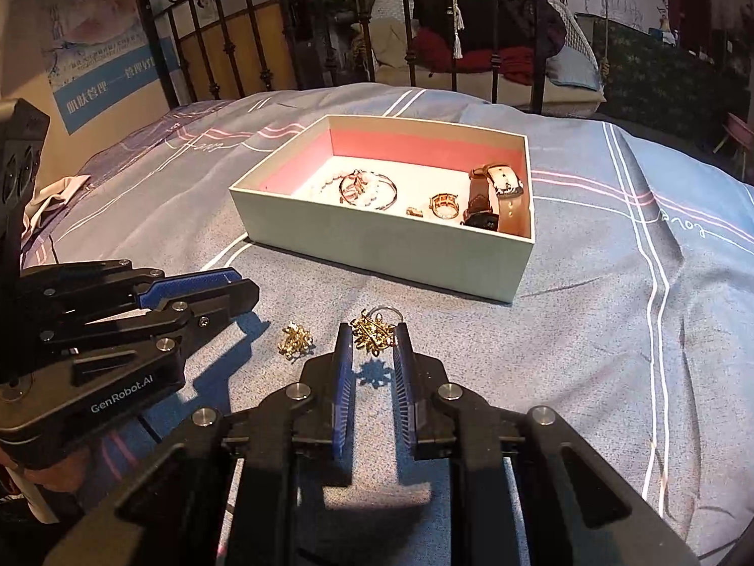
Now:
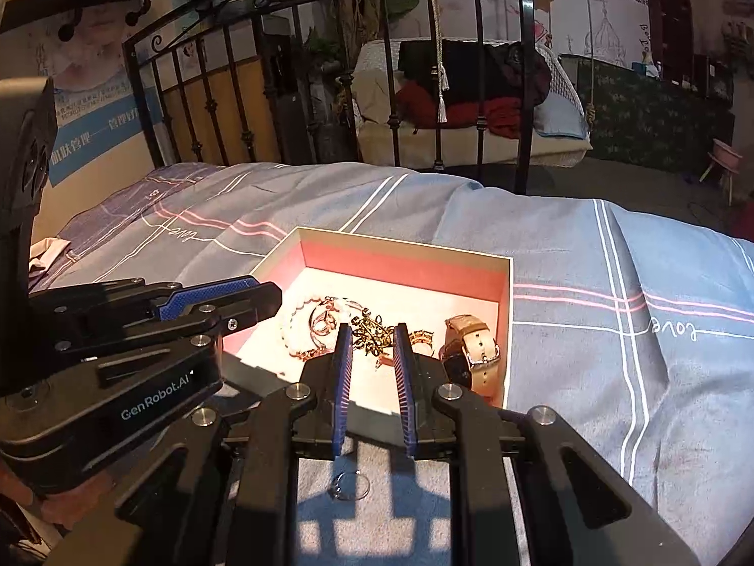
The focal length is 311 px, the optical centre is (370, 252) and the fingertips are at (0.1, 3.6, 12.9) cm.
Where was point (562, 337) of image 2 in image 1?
[578, 212]
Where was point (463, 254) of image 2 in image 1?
[481, 131]
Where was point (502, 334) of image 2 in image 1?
[523, 181]
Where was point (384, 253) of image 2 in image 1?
[408, 134]
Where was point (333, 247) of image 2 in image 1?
[360, 132]
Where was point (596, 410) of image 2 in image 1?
[617, 268]
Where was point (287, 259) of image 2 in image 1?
[314, 144]
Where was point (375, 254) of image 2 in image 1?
[400, 136]
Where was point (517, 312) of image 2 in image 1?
[534, 189]
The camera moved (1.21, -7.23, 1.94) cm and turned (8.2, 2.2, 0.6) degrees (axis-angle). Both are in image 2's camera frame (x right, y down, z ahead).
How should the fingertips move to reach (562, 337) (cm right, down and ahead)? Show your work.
Match in image 1: (578, 212)
Lens distortion: too large to triangulate
Estimated depth ≈ 20.9 cm
Right of the camera ≈ 15.6 cm
Down from the camera ≈ 6.8 cm
Offset = (right, down, depth) - fingertips = (15.6, 6.8, 20.9) - (0.1, 3.6, 12.9) = (15.5, 3.2, 8.0) cm
Is that point where the fingertips would close? no
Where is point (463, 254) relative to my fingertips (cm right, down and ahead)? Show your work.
Match in image 1: (481, 131)
Lens distortion: too large to triangulate
Estimated depth ≈ 24.4 cm
Right of the camera ≈ 7.5 cm
Down from the camera ≈ 0.1 cm
Offset = (right, down, depth) - fingertips = (7.5, 0.1, 24.4) - (0.1, 3.6, 12.9) = (7.4, -3.5, 11.5) cm
Is that point where the fingertips would close? no
